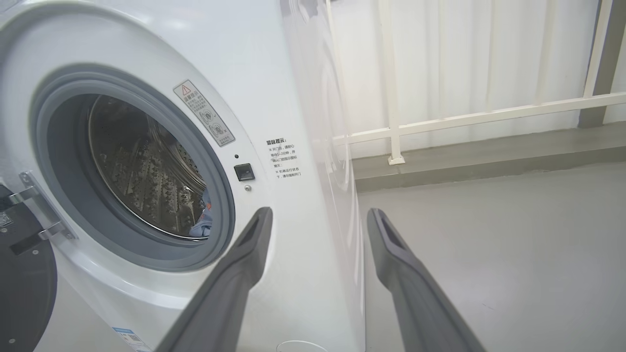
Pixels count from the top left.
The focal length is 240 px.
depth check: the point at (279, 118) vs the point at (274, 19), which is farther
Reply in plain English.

That's the point at (279, 118).

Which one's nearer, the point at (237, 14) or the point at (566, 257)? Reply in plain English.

The point at (237, 14).

